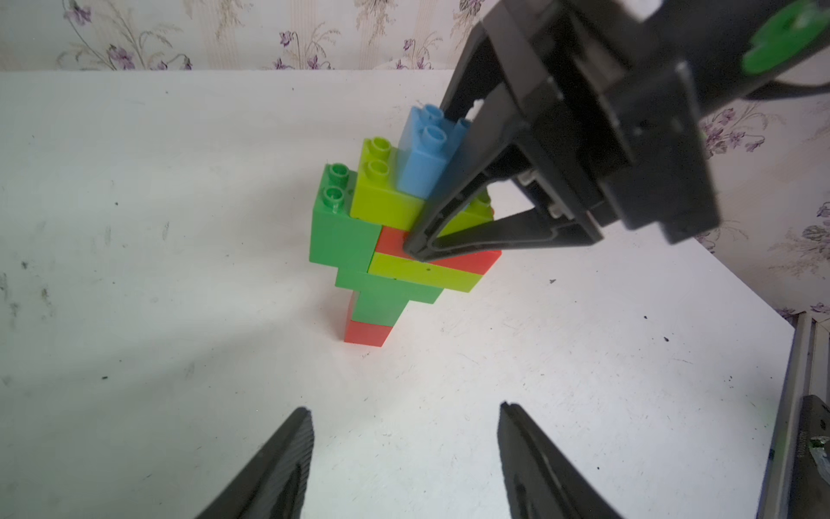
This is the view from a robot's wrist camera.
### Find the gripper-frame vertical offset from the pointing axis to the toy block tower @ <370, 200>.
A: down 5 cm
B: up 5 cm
B

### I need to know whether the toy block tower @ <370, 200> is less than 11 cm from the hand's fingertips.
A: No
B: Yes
B

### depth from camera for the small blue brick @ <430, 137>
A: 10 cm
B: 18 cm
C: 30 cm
A

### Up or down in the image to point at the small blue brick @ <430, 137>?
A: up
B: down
A

